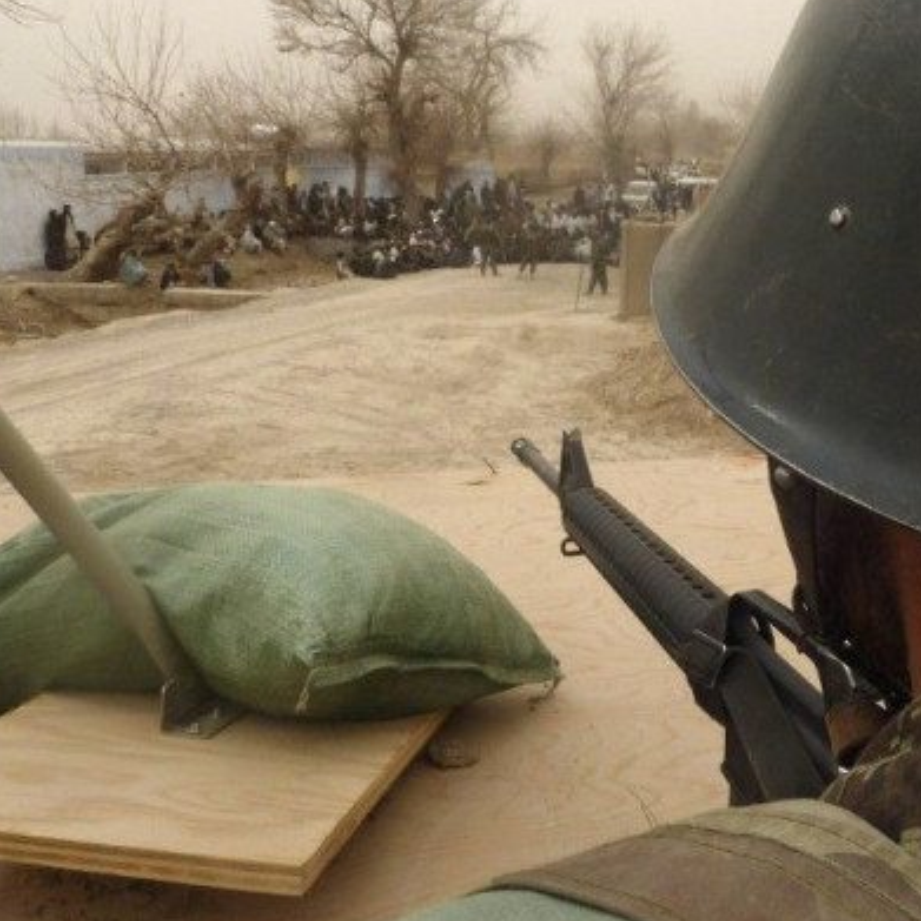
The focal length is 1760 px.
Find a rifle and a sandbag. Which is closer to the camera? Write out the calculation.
Rifle: pixel (705, 637), depth ~ 120.2 cm
Sandbag: pixel (241, 611), depth ~ 149.8 cm
Depths: 120.2 < 149.8
Closer: rifle
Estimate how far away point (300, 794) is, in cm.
140.0
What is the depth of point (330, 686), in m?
1.462
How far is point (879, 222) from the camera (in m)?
0.884
